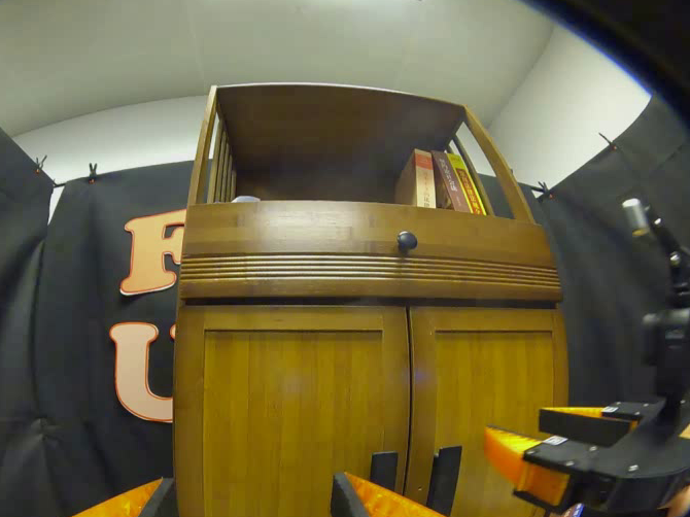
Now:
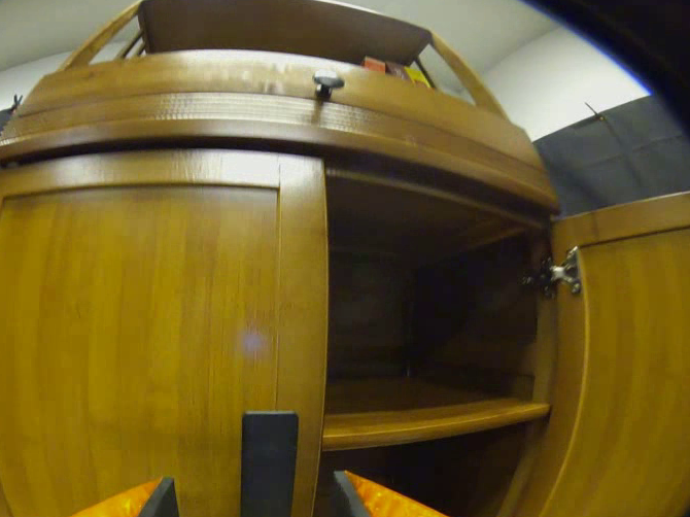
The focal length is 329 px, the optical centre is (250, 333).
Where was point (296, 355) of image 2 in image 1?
[393, 425]
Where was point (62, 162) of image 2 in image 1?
[241, 308]
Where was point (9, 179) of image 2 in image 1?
[204, 316]
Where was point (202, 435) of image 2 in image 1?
[344, 470]
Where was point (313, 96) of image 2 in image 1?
[396, 252]
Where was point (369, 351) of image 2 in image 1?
hidden
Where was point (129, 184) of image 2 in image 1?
[295, 330]
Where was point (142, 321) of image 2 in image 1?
[313, 412]
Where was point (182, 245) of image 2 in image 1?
[332, 369]
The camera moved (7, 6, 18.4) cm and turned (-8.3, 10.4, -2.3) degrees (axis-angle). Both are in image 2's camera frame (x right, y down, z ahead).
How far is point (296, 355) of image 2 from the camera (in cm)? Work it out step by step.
Match in image 1: (393, 425)
Lens distortion: too large to triangulate
Estimated depth ≈ 21.1 cm
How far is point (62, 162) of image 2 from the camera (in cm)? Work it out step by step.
Match in image 1: (241, 308)
Lens distortion: too large to triangulate
Estimated depth ≈ 19.0 cm
